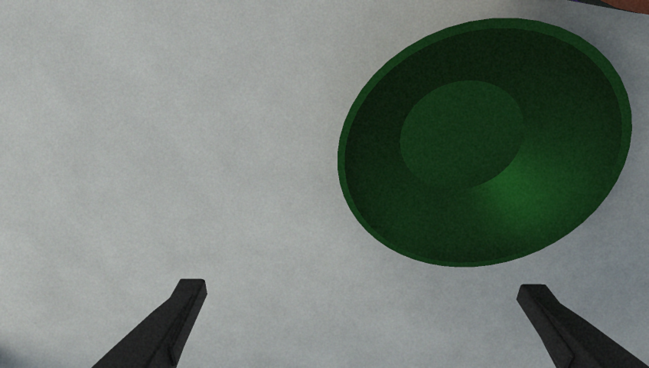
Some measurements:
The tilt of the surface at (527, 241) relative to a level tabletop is 59°.
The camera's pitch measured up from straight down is 32°.
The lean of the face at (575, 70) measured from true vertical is 38°.
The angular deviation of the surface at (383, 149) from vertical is 46°.
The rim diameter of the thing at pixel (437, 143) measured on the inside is 0.110 m.
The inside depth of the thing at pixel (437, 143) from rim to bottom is 0.028 m.
